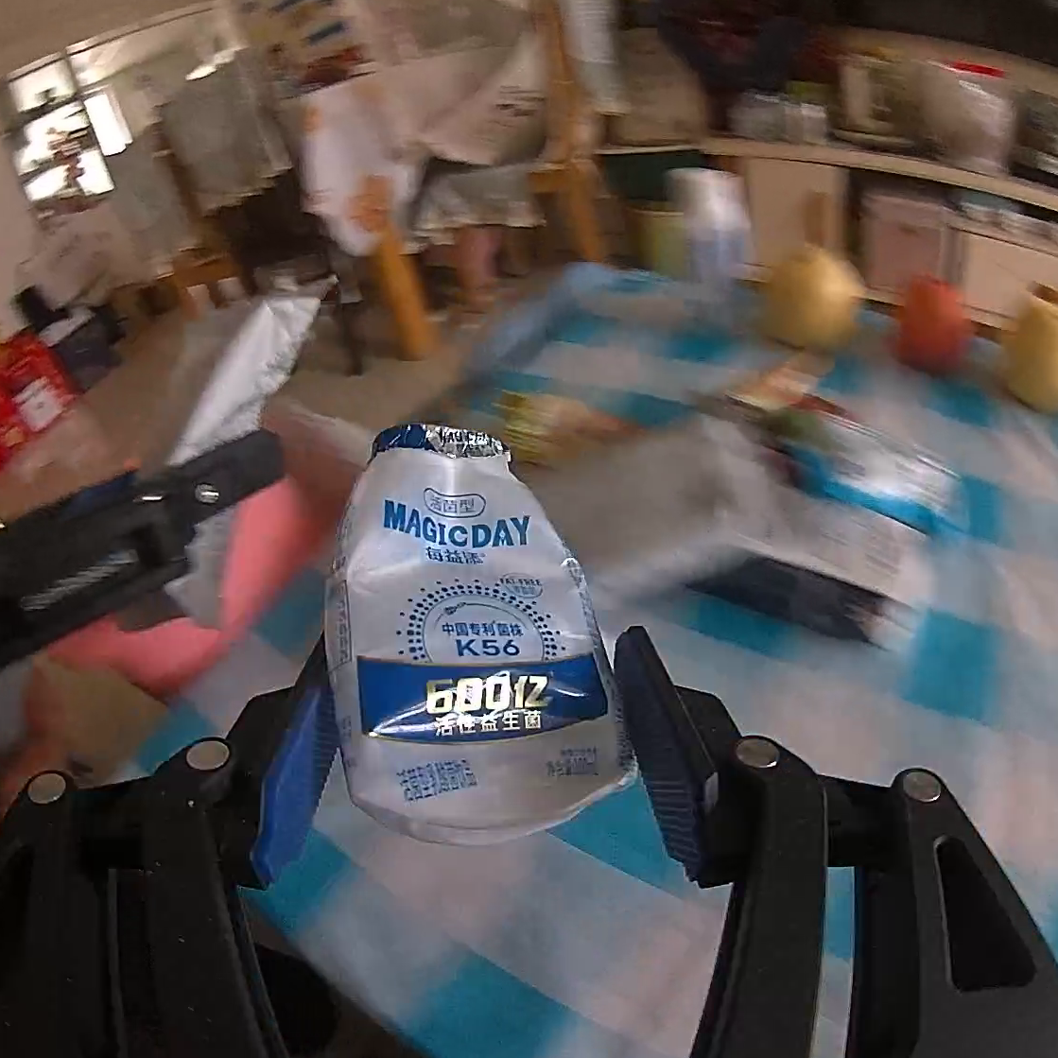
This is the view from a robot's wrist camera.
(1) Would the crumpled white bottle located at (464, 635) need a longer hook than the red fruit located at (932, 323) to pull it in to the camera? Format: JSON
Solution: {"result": "no"}
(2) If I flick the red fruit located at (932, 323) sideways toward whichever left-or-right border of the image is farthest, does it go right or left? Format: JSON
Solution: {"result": "left"}
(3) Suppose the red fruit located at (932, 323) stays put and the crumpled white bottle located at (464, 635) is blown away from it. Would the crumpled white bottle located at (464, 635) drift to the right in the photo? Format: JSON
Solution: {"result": "no"}
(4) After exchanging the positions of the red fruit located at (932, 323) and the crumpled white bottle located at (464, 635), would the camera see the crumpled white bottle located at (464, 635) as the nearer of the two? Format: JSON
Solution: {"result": "no"}
